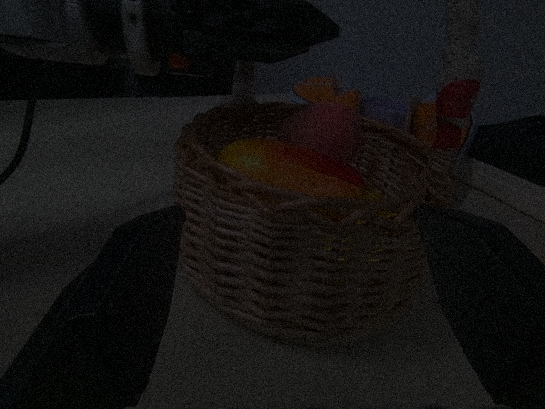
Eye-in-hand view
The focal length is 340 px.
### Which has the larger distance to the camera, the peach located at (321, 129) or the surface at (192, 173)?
the peach located at (321, 129)

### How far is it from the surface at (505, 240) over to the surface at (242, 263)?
13.9cm

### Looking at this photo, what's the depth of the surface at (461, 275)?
7.8cm

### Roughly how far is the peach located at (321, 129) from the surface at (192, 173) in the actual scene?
12.9cm

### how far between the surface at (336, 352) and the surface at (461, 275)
14.2cm

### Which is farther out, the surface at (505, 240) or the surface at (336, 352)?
the surface at (336, 352)

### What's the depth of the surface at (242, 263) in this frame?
19.0cm

